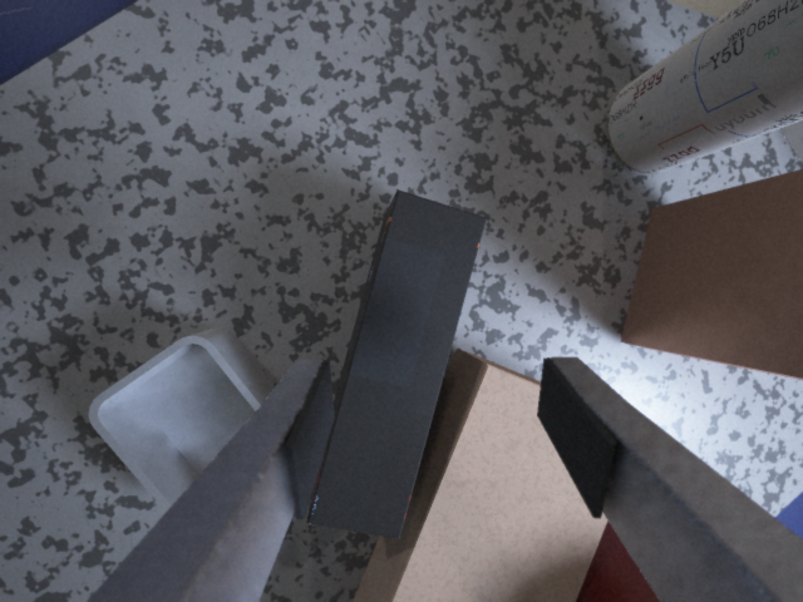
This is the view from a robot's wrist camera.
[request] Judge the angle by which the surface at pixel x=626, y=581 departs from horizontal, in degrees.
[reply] around 89°
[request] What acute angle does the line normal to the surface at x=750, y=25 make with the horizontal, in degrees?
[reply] around 0°
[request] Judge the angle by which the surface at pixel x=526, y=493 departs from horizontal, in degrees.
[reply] around 0°
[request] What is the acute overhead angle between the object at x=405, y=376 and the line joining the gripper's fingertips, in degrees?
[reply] around 74°
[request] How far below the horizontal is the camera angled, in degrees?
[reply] around 82°
